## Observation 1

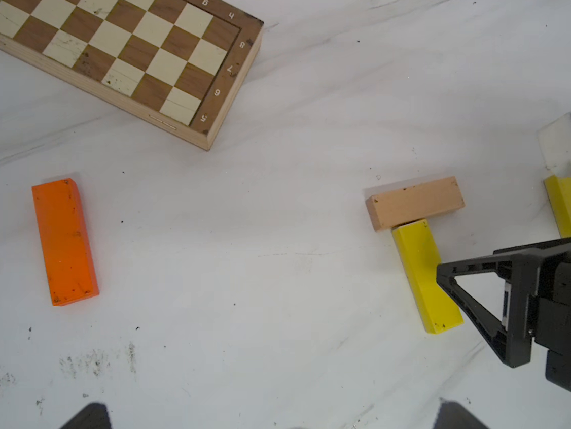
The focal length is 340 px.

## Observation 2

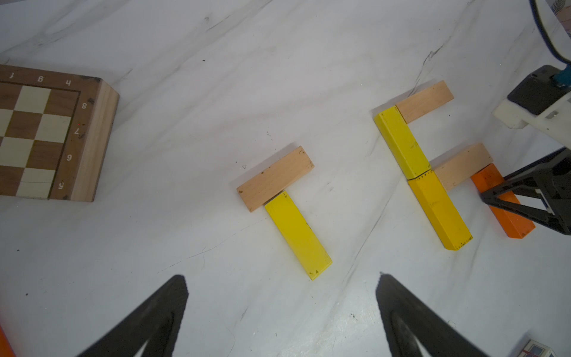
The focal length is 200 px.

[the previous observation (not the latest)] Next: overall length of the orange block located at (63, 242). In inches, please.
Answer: I'd say 4 inches.
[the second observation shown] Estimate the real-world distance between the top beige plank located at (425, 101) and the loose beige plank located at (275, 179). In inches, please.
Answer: Close to 9 inches.
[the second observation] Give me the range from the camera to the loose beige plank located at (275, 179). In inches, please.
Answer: I'd estimate 9 inches.
